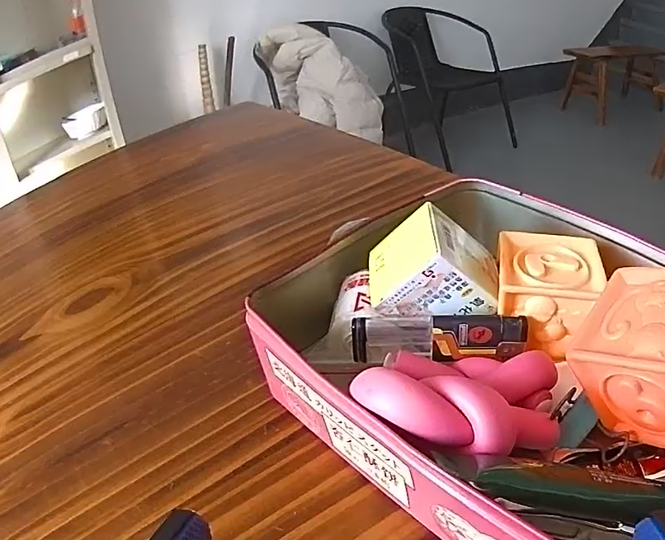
[INFO] the wooden table at (40, 363) depth estimate (mm): 328
[INFO] closest between the point at (446, 98) and the pink toy at (454, 401): pink toy at (454, 401)
[INFO] the yellow box at (429, 264) observed depth (mm): 224
[INFO] farther one between the point at (218, 96) and the pink rectangular tin at (478, 537): point at (218, 96)
[INFO] measured depth of the point at (521, 255) (mm): 248
[INFO] the point at (402, 143) vs the point at (614, 199) farther: point at (402, 143)
[INFO] the point at (386, 105) to the point at (210, 217) depth separation (mm): 1969
